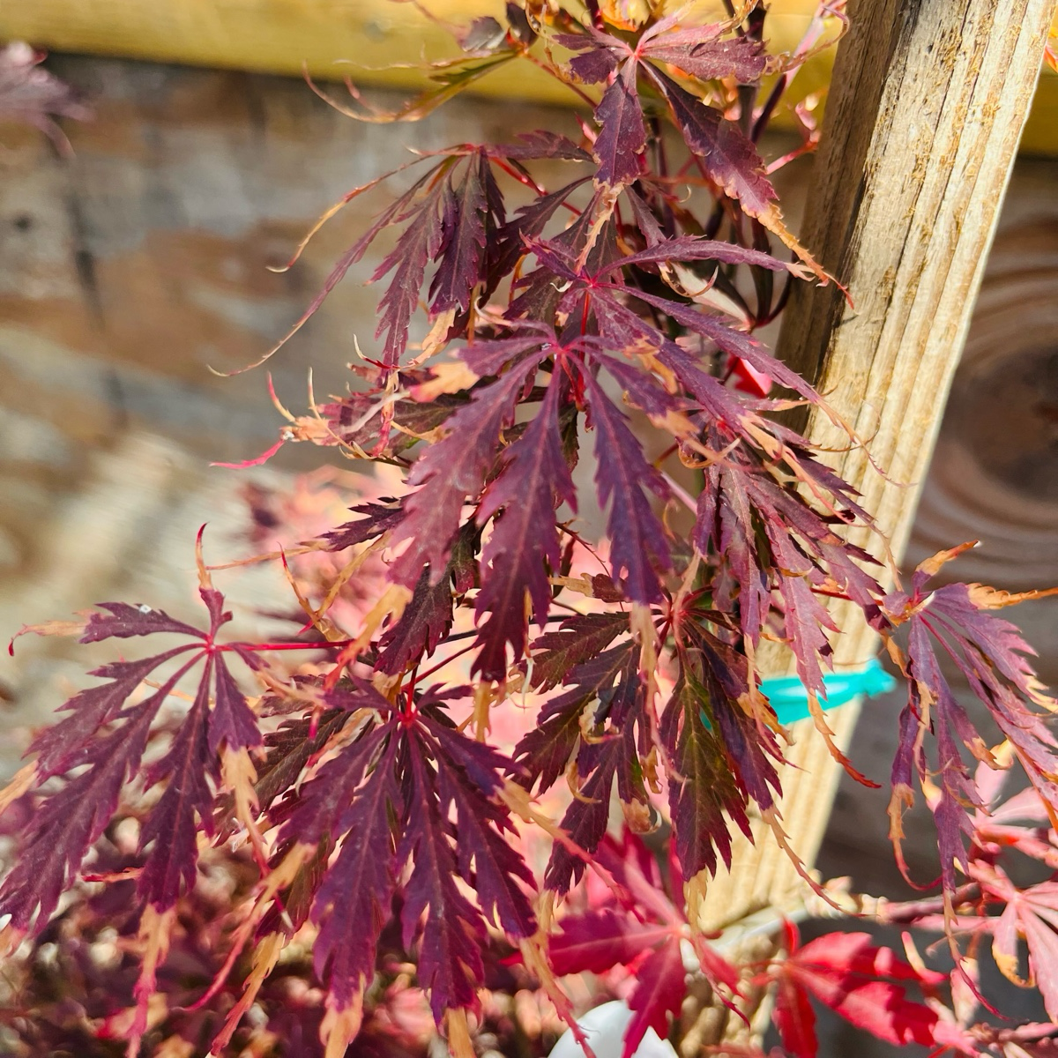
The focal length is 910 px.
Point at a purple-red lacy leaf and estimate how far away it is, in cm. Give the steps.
Position in the image: (523, 538)
Edge pixels: (493, 677), (556, 375)
Apparent size = √((556 - 493)² + (677 - 375)²) = 309 px
True size ≈ 5.3 cm
Distance from the camera = focal length × true size / apparent size = 910 × 5.3 / 309 = 15.6 cm
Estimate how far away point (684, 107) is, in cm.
19.4
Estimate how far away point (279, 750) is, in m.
0.20
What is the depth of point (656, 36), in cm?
19.2
